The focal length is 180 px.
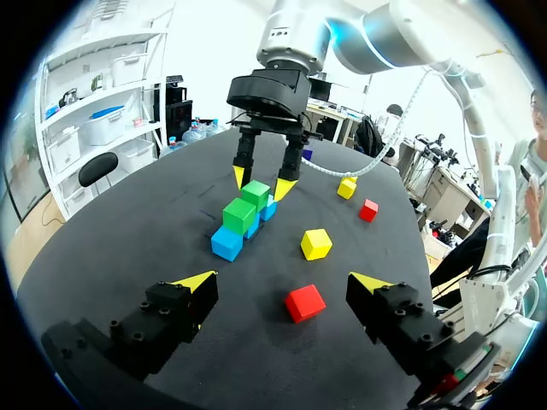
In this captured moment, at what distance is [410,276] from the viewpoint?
24.1cm

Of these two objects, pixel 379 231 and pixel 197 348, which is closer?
pixel 197 348

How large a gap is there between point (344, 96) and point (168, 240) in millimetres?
3141

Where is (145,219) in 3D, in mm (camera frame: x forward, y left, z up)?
(236, 225, -17)

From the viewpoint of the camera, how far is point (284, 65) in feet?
0.577

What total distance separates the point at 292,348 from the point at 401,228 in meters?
0.341

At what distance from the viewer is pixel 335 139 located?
2.267m

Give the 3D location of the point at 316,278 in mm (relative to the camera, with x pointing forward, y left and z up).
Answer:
(223, -46, -93)

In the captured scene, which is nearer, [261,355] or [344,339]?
[261,355]

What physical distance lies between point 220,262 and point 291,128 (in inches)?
7.58

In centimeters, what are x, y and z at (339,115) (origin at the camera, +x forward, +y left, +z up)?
(207.7, -77.2, 124.1)

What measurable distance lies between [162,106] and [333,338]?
1759mm

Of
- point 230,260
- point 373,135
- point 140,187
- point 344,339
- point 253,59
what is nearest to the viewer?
point 344,339

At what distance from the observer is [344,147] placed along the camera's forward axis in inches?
27.81

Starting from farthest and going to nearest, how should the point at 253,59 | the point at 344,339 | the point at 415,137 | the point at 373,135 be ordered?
the point at 253,59 > the point at 415,137 > the point at 373,135 > the point at 344,339

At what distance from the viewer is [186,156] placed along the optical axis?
0.412 metres

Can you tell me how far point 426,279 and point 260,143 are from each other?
0.576 meters

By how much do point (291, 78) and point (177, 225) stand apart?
0.850 ft

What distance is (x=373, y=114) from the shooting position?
7.797 ft

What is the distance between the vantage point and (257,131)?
234mm

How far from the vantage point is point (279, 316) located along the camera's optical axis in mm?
176

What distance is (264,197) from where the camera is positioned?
0.823ft

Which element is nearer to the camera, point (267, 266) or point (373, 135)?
point (267, 266)
